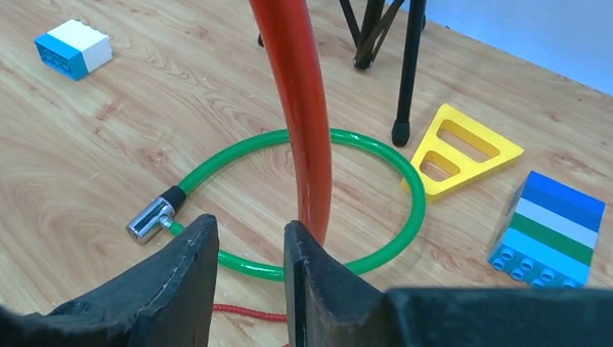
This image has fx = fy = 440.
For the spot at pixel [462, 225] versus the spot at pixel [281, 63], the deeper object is the spot at pixel [462, 225].
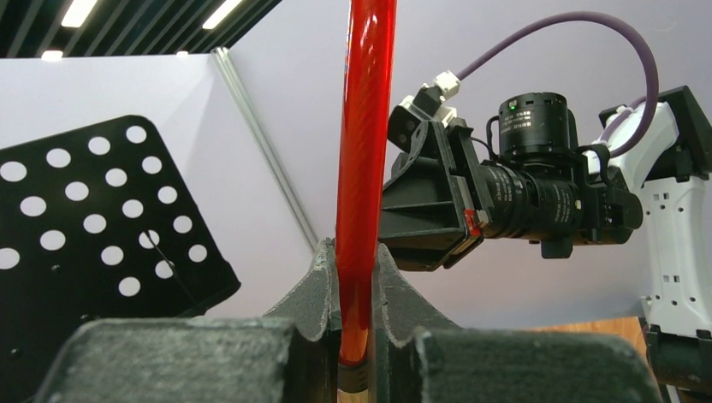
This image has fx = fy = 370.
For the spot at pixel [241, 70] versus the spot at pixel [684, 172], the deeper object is the spot at pixel [241, 70].
